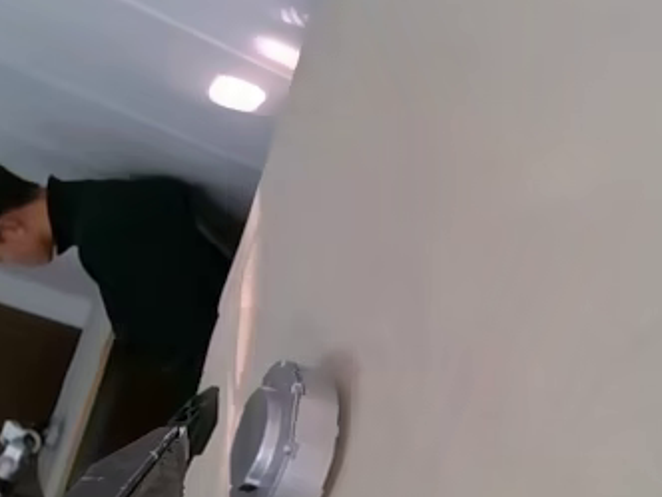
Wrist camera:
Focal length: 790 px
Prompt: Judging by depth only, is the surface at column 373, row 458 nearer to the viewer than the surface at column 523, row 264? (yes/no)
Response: No.

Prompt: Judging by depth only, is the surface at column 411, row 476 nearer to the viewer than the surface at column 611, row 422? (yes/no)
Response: No.

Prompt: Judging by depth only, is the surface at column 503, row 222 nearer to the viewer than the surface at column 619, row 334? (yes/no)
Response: No.

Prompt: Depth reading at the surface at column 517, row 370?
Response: About 12.4 inches.

